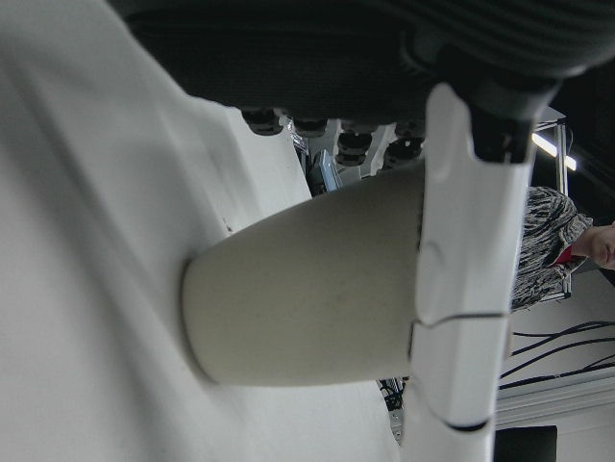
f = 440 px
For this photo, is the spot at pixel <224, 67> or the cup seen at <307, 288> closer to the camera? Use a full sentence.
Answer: Depth-wise, of the spot at pixel <224, 67> and the cup seen at <307, 288>, the nearer is the spot at pixel <224, 67>.
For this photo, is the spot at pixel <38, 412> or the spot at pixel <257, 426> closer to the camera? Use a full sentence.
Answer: Depth-wise, of the spot at pixel <38, 412> and the spot at pixel <257, 426>, the nearer is the spot at pixel <38, 412>.
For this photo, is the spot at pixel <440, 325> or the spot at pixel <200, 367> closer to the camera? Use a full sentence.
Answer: Depth-wise, of the spot at pixel <440, 325> and the spot at pixel <200, 367>, the nearer is the spot at pixel <440, 325>.
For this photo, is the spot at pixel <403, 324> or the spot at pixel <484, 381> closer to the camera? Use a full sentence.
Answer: Depth-wise, of the spot at pixel <403, 324> and the spot at pixel <484, 381>, the nearer is the spot at pixel <484, 381>.
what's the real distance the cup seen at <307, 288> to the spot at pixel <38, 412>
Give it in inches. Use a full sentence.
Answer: The estimated distance from the spot at pixel <38, 412> to the cup seen at <307, 288> is 2.8 inches.
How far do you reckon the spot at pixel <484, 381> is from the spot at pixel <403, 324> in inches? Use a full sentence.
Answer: The segment joining the spot at pixel <484, 381> and the spot at pixel <403, 324> has a length of 1.2 inches.
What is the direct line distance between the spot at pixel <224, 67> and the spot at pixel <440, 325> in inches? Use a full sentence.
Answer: The distance of the spot at pixel <224, 67> from the spot at pixel <440, 325> is about 2.7 inches.
